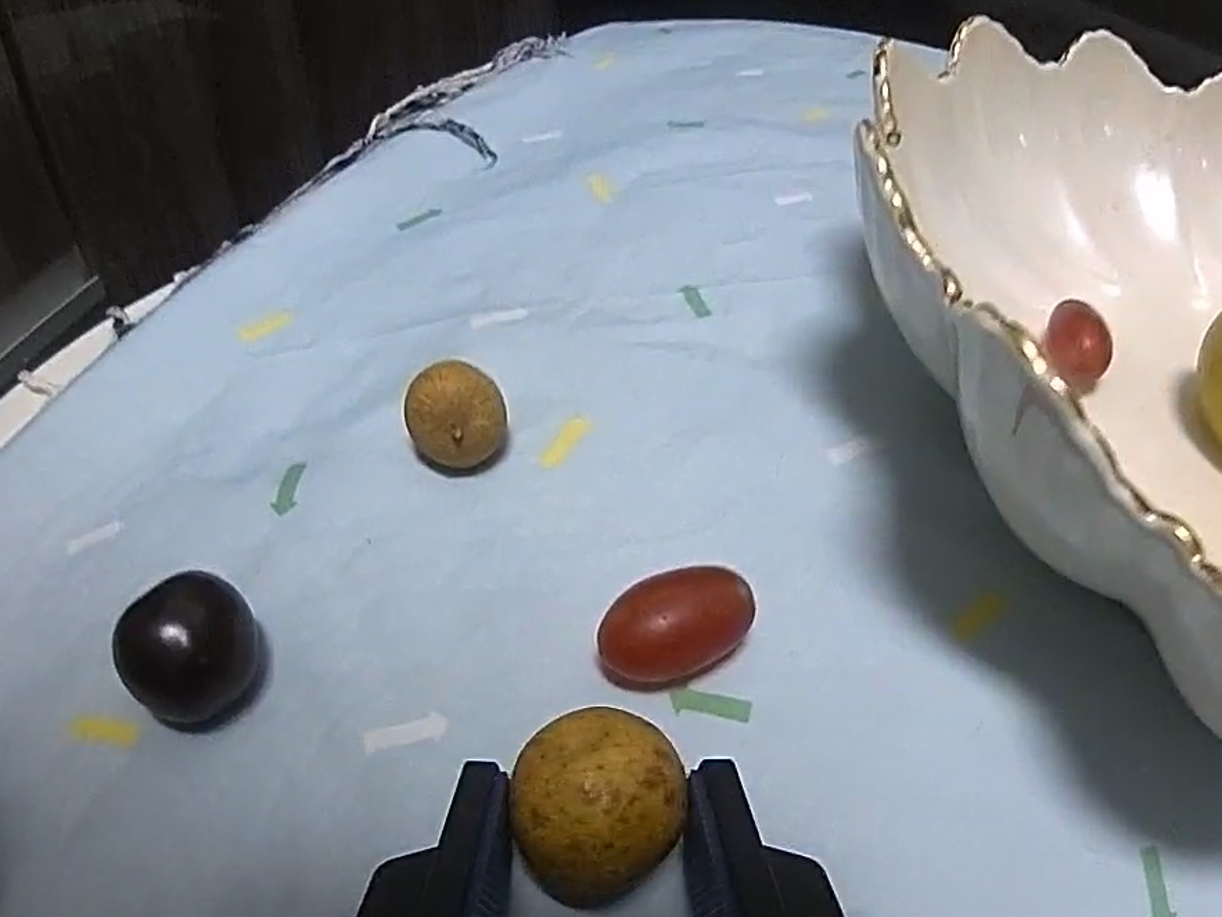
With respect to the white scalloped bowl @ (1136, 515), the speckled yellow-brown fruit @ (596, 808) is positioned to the left in the frame.
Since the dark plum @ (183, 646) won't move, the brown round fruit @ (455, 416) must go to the left in the image to meet it.
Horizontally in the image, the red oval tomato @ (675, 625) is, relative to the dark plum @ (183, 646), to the right.
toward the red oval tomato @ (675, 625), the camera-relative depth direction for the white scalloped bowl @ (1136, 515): farther
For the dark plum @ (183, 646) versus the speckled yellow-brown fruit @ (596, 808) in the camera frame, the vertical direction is up.
